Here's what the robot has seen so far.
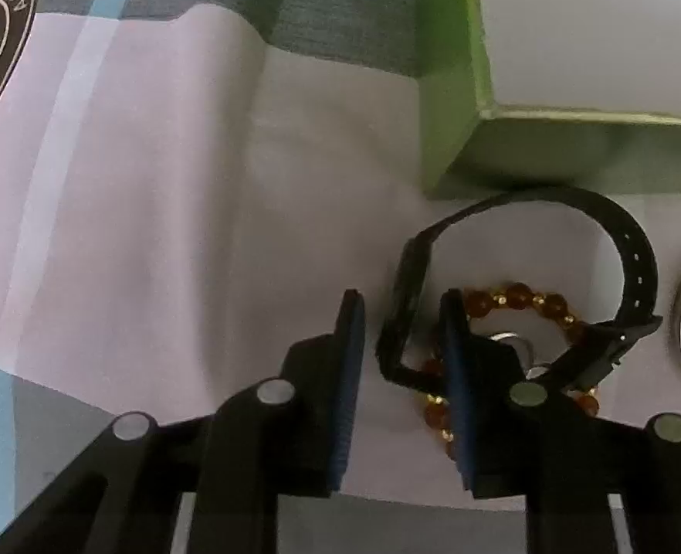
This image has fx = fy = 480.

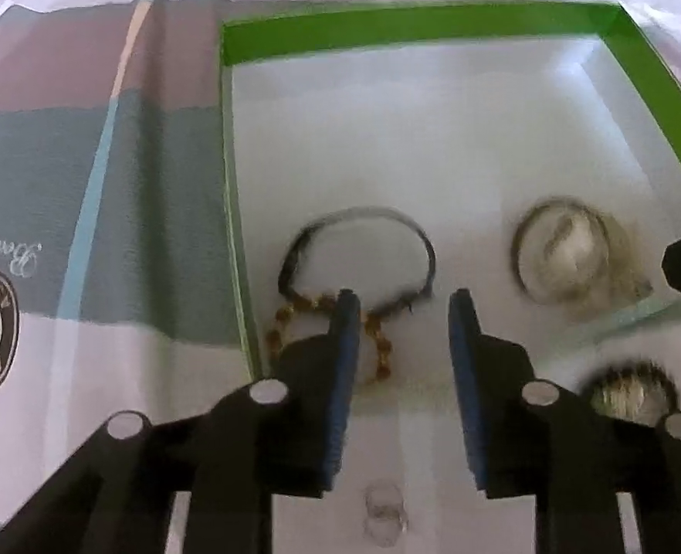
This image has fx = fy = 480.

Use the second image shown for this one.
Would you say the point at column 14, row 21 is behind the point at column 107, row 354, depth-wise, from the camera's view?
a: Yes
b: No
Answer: a: Yes
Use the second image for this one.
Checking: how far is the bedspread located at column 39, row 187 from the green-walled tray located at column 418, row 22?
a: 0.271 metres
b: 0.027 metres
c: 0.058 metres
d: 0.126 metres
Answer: a: 0.271 metres
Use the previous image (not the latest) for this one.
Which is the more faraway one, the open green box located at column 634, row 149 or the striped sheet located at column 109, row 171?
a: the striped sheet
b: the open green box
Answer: a: the striped sheet
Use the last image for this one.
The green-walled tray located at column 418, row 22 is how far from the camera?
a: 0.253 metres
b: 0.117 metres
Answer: a: 0.253 metres
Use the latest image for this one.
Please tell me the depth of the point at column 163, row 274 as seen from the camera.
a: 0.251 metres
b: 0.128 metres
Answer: a: 0.251 metres
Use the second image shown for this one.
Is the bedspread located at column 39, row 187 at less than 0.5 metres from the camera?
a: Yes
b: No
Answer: a: Yes
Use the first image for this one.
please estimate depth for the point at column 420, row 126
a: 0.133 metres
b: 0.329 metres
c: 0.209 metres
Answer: a: 0.133 metres
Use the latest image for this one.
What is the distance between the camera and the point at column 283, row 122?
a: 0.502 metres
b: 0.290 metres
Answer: b: 0.290 metres
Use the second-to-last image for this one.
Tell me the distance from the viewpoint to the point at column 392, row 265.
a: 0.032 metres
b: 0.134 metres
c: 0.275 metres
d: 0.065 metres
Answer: b: 0.134 metres
